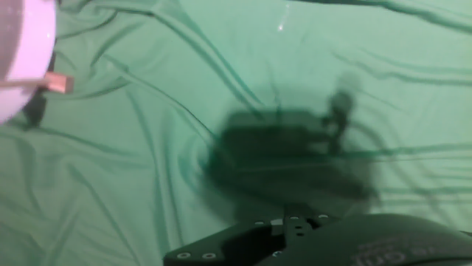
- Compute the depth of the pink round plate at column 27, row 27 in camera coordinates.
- 14.9 inches
